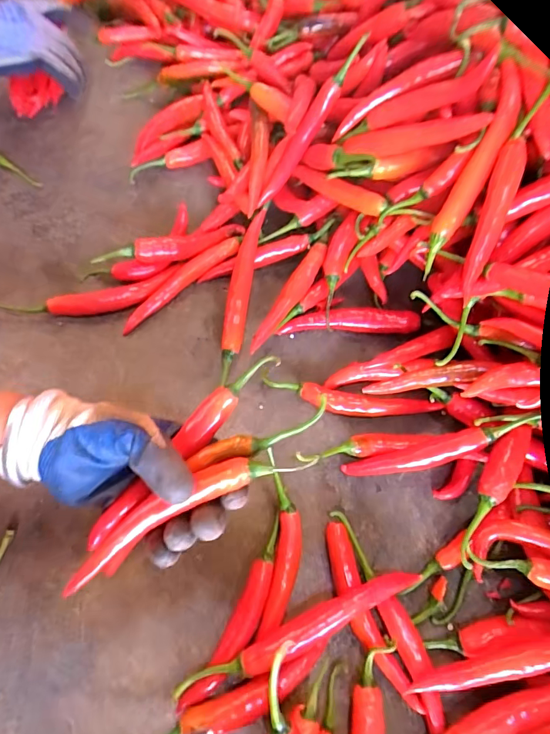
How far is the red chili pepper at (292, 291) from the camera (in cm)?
40.1
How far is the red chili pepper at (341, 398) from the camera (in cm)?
37.5
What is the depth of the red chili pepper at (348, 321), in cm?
40.4
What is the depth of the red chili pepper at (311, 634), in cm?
30.2
